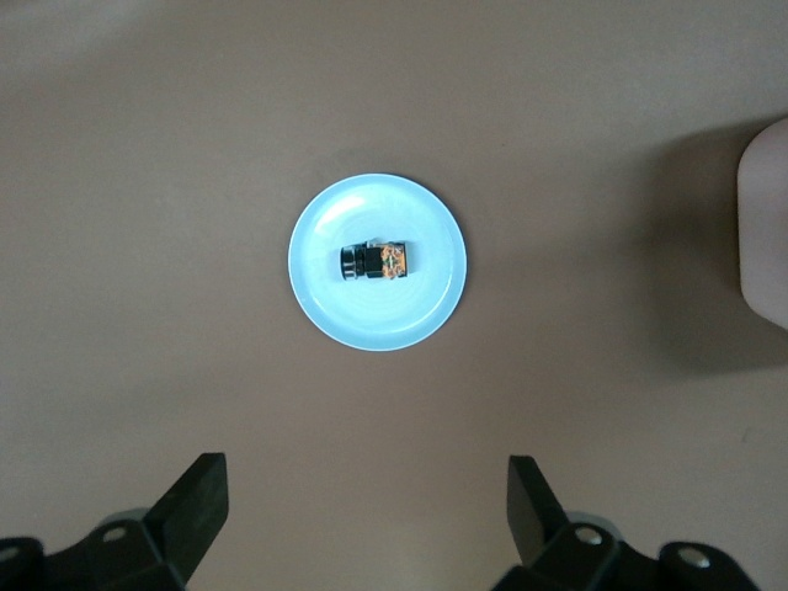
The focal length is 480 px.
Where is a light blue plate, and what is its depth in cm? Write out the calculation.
Pixel: (371, 314)
Edge pixels: (288, 262), (466, 262)
Size in pixels = 466 − 288 = 178 px
Real size ≈ 18.4 cm
Depth = focal length × real size / size in pixels = 480 × 18.4 / 178 = 49.6 cm
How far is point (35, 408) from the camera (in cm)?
58.1
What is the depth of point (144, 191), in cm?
50.7
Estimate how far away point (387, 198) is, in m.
0.481
